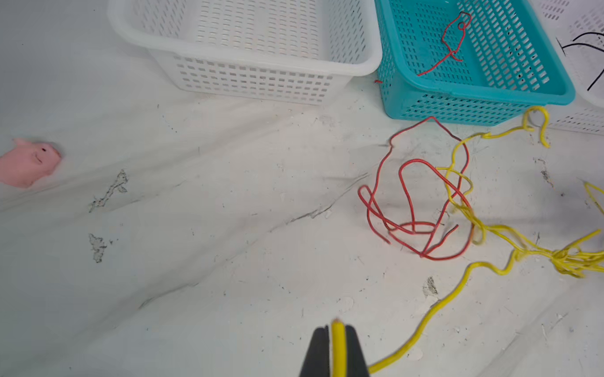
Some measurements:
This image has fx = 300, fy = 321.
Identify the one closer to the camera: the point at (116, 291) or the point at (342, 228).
point at (116, 291)

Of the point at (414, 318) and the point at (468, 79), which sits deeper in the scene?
point at (468, 79)

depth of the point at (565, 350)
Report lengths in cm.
32.2

